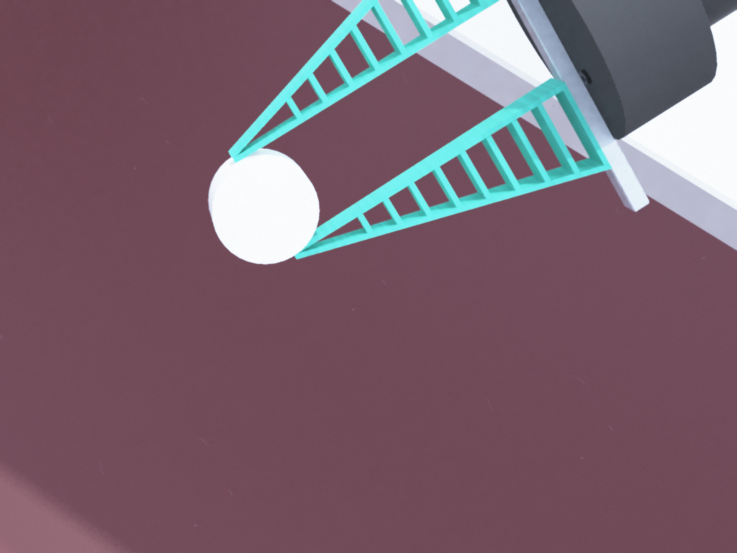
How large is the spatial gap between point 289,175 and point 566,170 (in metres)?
0.090

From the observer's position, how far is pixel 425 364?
4.085 ft

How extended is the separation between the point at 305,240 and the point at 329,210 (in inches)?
33.58

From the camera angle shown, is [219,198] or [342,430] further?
[342,430]

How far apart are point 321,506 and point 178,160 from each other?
1.112 ft

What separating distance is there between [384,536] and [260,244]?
768mm

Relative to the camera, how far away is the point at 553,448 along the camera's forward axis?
1.228 meters

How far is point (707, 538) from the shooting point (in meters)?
1.212

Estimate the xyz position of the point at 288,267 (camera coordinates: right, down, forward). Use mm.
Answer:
(-70, -8, 1267)

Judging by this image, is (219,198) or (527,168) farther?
(527,168)

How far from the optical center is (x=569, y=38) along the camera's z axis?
43.8cm

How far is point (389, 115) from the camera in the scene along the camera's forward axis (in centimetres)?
134.6

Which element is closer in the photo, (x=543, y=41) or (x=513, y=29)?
(x=543, y=41)

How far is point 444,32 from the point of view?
44.0cm

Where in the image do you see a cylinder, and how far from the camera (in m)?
[263,207], 0.440 m

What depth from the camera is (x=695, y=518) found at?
1.218m

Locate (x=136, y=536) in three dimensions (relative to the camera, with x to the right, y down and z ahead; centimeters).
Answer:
(-18.3, 20.5, 115.1)

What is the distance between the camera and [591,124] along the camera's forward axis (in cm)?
45.6
